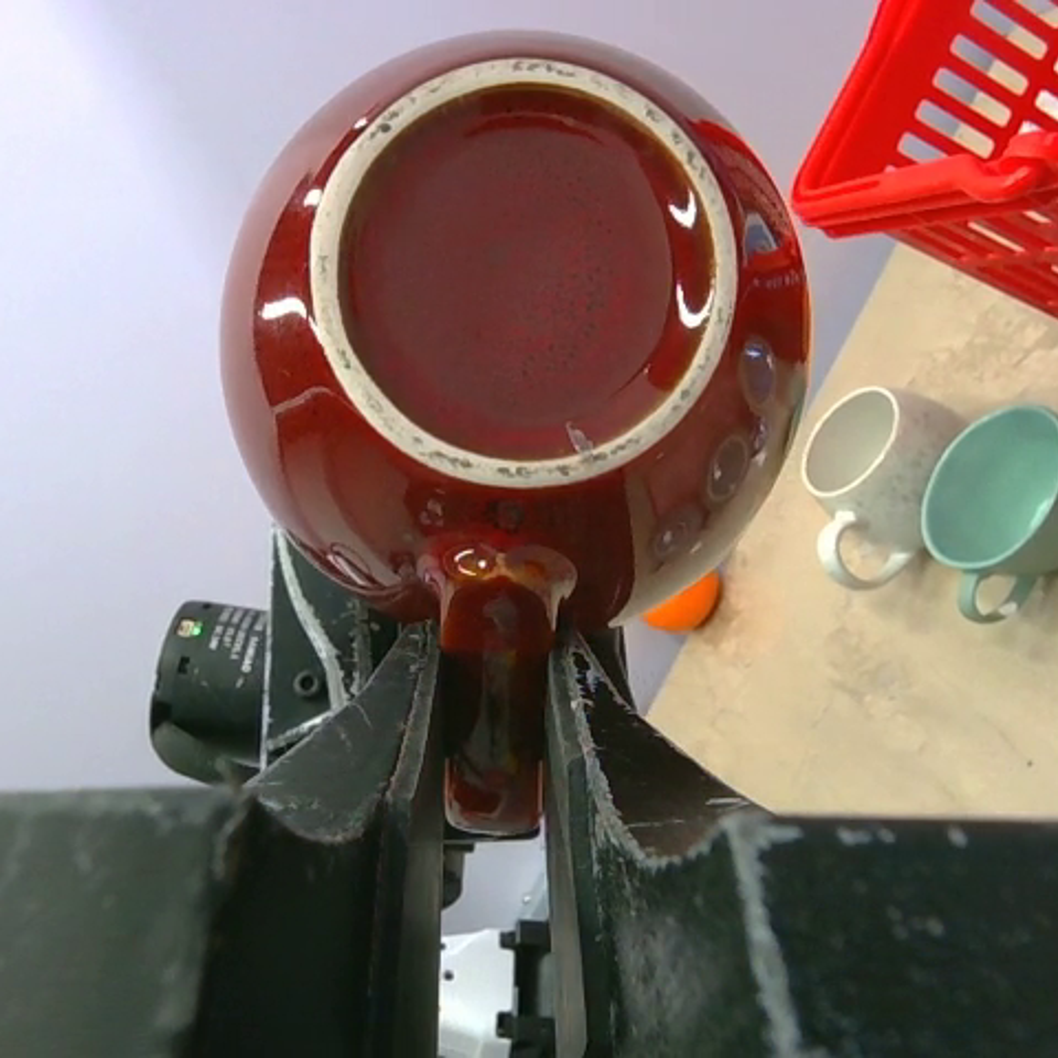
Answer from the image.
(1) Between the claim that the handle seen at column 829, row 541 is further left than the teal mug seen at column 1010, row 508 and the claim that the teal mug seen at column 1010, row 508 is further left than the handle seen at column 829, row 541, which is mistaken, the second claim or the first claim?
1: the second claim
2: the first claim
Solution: 1
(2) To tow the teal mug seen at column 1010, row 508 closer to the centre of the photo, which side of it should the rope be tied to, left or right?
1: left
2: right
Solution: 1
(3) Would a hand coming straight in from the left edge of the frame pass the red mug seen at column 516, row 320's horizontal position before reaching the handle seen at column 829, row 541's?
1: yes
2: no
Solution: 1
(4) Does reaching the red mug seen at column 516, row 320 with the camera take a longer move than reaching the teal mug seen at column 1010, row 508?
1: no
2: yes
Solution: 1
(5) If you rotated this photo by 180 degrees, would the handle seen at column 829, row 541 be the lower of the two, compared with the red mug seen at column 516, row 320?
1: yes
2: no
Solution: 2
